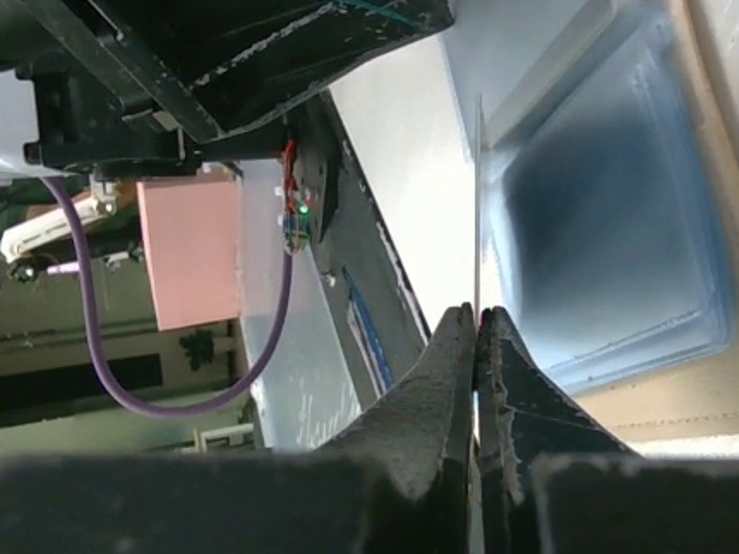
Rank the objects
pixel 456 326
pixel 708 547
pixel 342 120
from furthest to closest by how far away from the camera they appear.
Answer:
1. pixel 342 120
2. pixel 456 326
3. pixel 708 547

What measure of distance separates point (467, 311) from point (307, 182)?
0.343 m

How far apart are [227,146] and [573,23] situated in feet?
1.122

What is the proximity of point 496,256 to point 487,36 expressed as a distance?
0.213 feet

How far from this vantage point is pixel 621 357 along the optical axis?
0.160 metres

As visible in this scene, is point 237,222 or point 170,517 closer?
point 170,517

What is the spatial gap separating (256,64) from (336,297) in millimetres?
239

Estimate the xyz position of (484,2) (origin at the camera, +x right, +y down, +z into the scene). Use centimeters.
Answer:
(3.4, -8.2, 21.5)

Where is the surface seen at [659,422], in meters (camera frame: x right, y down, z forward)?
(0.066, 0.033, 0.163)

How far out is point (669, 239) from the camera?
0.141 meters

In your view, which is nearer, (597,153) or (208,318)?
(597,153)

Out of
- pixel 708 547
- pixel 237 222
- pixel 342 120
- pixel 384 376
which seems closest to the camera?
pixel 708 547

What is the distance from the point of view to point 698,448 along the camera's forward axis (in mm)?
153

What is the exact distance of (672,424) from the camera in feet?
0.519

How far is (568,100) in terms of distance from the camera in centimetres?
17.1

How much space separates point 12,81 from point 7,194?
1.485ft

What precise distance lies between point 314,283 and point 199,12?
12.69 inches

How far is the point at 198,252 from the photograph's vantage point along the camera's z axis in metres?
0.990

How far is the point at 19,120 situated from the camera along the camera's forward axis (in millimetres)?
431

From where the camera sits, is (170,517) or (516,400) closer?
(170,517)

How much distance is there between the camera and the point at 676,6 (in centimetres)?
14.1

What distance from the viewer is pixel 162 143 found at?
1.487ft

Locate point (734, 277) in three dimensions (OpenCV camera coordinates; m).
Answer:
(0.069, 0.000, 0.131)
